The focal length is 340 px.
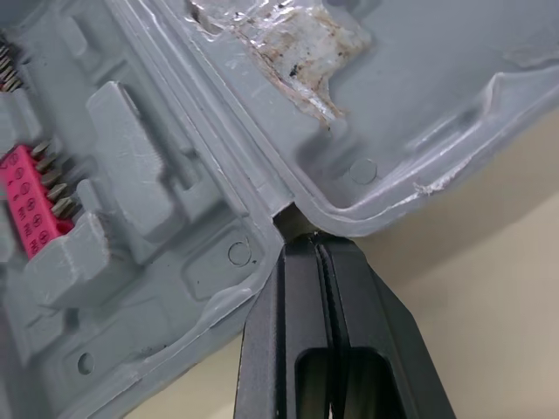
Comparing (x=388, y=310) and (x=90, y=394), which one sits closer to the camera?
(x=388, y=310)

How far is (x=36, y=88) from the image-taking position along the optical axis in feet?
0.483

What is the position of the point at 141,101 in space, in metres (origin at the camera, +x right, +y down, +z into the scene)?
(-0.050, -0.039, 0.124)

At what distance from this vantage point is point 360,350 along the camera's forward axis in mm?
57

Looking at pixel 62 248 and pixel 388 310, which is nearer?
pixel 388 310

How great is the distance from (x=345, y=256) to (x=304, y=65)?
0.208ft

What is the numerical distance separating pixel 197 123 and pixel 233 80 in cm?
1.7

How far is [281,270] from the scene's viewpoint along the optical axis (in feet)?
0.236

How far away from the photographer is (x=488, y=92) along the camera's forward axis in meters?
0.083

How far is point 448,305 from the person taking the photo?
0.330ft

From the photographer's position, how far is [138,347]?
0.370 ft

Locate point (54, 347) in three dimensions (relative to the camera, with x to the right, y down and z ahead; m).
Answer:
(-0.081, 0.050, 0.122)

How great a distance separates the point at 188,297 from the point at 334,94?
79mm

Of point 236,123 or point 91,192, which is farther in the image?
point 91,192

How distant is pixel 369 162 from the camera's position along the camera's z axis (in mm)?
98

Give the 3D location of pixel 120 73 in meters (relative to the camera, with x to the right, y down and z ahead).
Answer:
(-0.061, -0.052, 0.131)

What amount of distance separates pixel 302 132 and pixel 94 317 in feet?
0.320

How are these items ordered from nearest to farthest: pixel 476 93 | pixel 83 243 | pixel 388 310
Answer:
pixel 388 310 → pixel 476 93 → pixel 83 243

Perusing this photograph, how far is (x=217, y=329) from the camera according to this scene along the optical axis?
3.79 inches

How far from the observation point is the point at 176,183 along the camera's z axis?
0.366 feet

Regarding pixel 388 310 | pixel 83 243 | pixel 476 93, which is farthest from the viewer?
pixel 83 243

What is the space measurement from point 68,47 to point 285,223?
5.09 inches

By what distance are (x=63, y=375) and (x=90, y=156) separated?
8.0 cm
